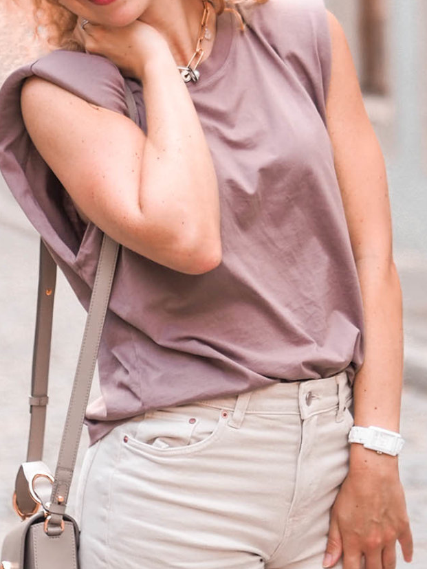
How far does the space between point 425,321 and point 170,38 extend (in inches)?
299

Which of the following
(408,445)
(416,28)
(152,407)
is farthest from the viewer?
(416,28)

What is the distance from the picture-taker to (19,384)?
960 cm

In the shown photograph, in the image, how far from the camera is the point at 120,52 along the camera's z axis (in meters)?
3.06

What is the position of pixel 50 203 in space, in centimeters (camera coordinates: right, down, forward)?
(-21, -11, 308)

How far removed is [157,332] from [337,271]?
261 millimetres

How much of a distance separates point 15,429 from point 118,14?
5752mm

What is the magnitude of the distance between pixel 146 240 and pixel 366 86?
41.3ft

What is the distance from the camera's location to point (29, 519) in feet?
10.00

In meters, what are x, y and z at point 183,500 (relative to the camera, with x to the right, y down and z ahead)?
(-0.04, 0.27, 2.94)

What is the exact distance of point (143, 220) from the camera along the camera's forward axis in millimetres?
2879

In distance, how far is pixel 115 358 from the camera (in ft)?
9.92

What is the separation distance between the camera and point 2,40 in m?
3.21

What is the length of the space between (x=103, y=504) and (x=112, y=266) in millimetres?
303

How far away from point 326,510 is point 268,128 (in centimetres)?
50

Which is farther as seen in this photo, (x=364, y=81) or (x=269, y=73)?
(x=364, y=81)

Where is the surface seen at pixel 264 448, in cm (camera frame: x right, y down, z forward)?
(6, 21, 296)

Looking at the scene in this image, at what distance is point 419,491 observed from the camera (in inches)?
292

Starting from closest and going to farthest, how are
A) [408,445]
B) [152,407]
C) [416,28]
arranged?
1. [152,407]
2. [408,445]
3. [416,28]

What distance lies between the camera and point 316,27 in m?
3.14

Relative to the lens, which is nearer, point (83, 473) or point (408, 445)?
point (83, 473)

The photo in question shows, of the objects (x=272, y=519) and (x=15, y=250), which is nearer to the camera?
(x=272, y=519)

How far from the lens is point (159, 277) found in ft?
9.80
